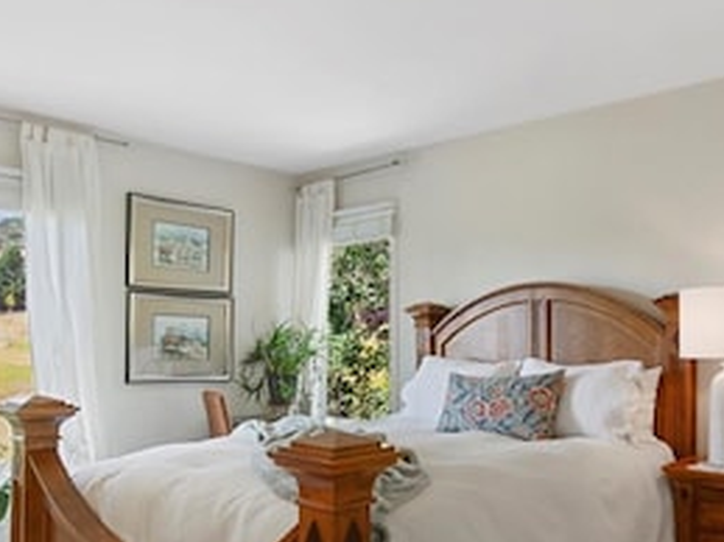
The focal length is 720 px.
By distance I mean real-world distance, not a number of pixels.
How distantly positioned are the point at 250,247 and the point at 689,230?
295 cm

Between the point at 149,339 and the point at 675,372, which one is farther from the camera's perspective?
the point at 149,339

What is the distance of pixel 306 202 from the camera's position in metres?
5.21

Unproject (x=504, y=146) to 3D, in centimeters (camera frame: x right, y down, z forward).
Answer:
(85, -71, 415)

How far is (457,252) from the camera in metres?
4.34

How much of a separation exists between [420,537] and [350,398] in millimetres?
3241

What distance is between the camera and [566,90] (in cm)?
352

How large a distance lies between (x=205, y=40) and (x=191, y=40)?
0.06 meters

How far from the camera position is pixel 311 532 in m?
1.53

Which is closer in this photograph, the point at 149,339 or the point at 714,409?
the point at 714,409

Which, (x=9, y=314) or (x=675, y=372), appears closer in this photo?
(x=675, y=372)

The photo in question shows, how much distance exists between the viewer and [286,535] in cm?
168

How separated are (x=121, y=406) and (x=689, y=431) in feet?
10.5

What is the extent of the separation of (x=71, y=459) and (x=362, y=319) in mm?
1976

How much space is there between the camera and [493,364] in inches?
150

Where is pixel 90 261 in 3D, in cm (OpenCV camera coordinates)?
(-150, -4, 425)

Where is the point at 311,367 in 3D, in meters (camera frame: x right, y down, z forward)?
(-0.31, 0.68, 4.94)

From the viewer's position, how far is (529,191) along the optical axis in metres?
3.99

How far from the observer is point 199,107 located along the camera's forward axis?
3938 mm

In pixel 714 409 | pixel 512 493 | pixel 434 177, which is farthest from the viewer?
pixel 434 177

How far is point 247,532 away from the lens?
1.89 m

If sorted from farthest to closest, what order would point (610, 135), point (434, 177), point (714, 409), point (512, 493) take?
point (434, 177) > point (610, 135) > point (714, 409) > point (512, 493)

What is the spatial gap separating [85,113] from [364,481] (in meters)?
3.21
